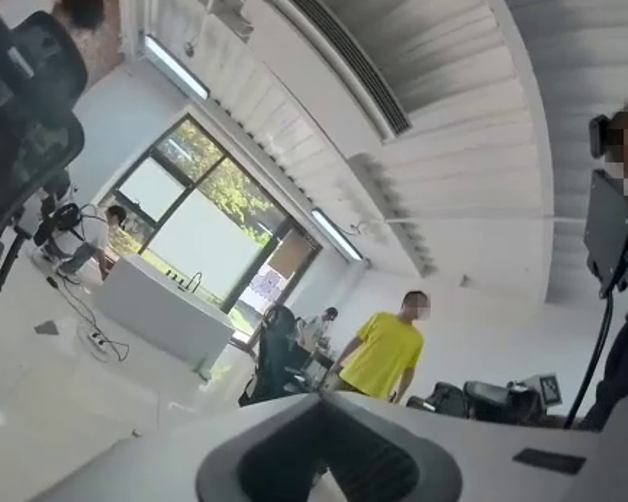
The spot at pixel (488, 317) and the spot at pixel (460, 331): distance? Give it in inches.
26.3 in
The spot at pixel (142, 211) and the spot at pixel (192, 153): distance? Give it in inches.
71.4 in
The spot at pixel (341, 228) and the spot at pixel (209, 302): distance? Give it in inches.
164.1 in
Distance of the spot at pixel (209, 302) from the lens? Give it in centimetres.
536.3 cm
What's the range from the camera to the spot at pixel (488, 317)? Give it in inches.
142.2 in
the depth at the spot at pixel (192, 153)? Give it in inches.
193.9 in
